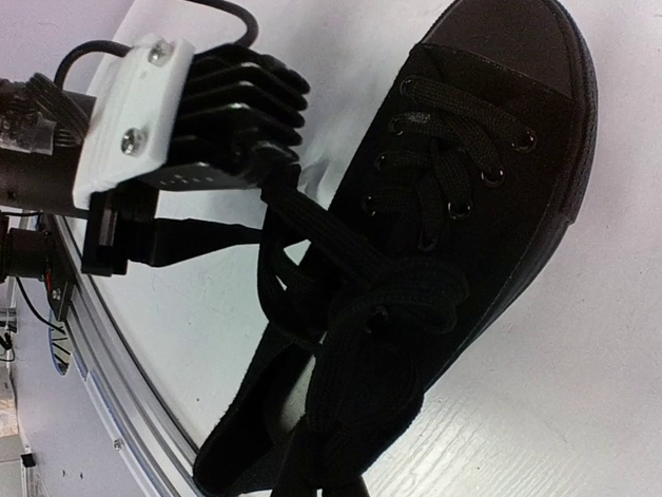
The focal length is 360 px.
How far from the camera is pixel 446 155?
113 mm

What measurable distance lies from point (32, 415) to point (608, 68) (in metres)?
0.817

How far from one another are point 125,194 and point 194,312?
132 mm

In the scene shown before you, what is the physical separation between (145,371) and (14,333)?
539 mm

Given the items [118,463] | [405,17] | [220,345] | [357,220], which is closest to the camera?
[357,220]

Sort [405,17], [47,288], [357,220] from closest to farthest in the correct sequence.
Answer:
[357,220], [405,17], [47,288]

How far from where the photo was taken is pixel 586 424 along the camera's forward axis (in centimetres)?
11.4

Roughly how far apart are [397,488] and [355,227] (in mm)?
131

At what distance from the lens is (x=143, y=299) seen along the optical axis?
0.898ft

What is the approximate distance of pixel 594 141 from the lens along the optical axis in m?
0.107

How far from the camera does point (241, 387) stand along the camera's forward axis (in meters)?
0.129

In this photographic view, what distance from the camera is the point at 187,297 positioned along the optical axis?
0.797ft

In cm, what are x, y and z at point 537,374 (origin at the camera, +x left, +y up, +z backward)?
(-8.7, -5.2, -12.9)

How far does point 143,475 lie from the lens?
234 mm

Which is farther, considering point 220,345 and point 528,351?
point 220,345

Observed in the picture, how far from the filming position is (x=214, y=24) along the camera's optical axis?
0.896ft

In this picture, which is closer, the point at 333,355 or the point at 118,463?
the point at 333,355

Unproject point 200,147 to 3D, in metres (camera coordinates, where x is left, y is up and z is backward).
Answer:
(0.028, 0.022, -0.072)

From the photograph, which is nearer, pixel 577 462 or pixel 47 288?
pixel 577 462

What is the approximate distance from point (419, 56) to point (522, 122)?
0.161ft

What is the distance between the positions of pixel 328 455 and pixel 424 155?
9.5 cm

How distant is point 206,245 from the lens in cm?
15.4

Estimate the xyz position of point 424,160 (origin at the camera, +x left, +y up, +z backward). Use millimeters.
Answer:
(-31, 29, -115)
